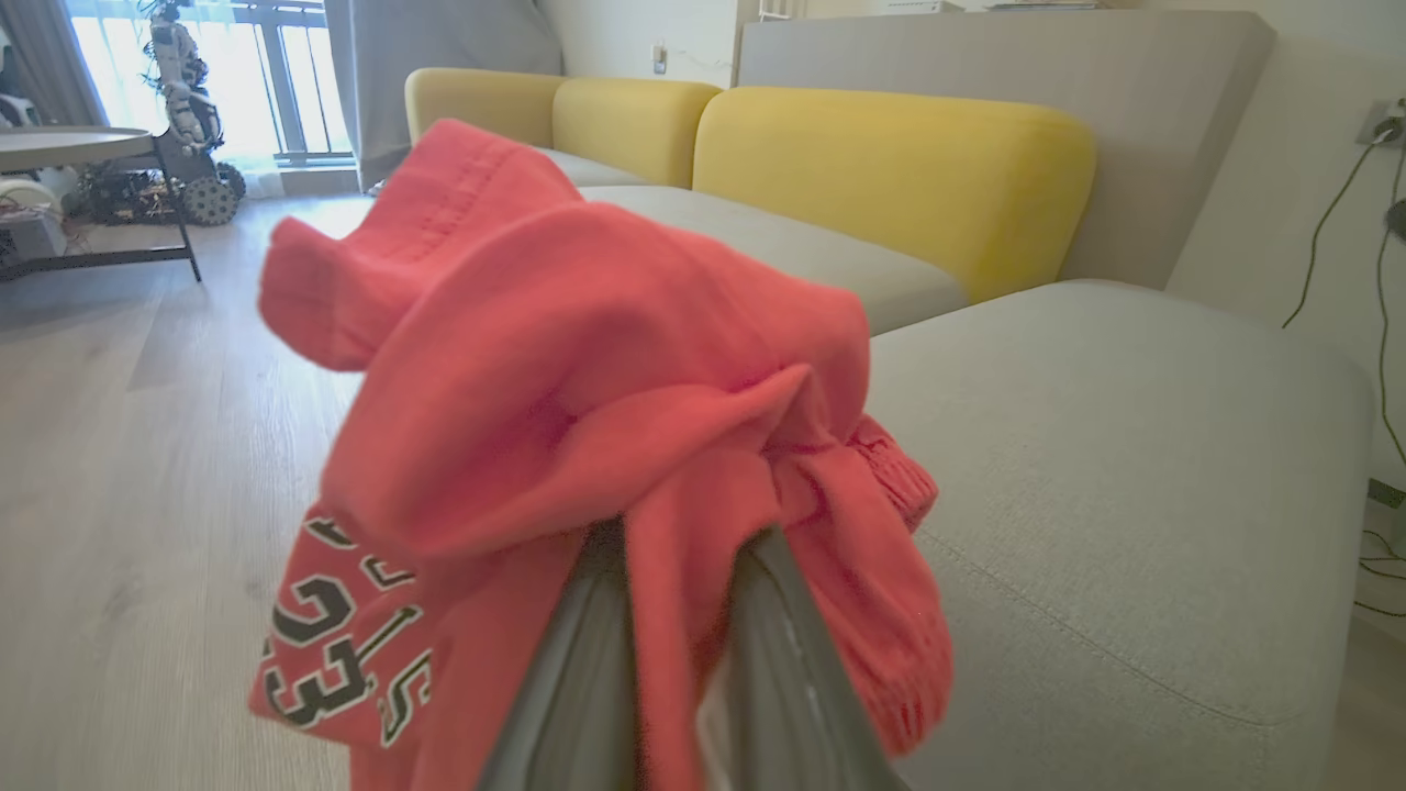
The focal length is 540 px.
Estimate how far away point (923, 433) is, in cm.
50.1
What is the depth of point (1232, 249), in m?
1.088
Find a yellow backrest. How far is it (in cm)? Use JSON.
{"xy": [949, 179], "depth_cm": 112.2}
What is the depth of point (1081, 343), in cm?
70.1
